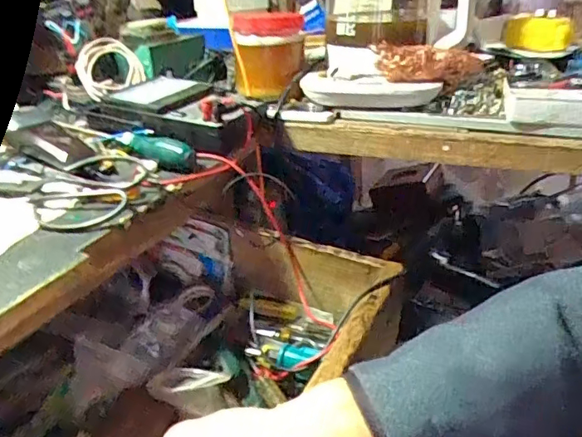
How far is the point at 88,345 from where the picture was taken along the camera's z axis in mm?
478

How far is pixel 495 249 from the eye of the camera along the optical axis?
35.04 inches

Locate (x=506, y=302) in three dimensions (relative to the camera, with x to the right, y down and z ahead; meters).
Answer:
(0.128, 0.050, 0.304)

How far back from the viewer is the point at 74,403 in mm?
449

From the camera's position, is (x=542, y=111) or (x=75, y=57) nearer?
(x=542, y=111)

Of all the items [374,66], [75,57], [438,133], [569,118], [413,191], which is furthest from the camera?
[413,191]

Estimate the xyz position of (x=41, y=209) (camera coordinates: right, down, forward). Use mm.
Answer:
(-224, -8, 458)

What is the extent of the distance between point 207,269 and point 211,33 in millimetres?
390

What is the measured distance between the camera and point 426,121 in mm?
571

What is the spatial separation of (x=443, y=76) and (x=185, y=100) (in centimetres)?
29.9

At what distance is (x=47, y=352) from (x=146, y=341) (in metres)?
0.094

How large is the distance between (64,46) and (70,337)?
41.1cm

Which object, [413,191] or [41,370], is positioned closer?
[41,370]

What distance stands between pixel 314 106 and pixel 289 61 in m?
0.095

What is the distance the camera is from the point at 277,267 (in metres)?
0.573

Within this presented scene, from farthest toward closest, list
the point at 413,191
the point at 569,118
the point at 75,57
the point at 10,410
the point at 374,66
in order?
the point at 413,191
the point at 75,57
the point at 374,66
the point at 569,118
the point at 10,410

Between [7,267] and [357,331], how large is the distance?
278 mm

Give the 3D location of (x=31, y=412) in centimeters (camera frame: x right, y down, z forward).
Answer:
(-21.9, 16.3, 42.9)

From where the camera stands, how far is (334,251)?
0.535m

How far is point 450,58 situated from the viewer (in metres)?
0.590

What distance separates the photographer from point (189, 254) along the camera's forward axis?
23.48 inches

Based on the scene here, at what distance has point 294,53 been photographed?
25.95 inches
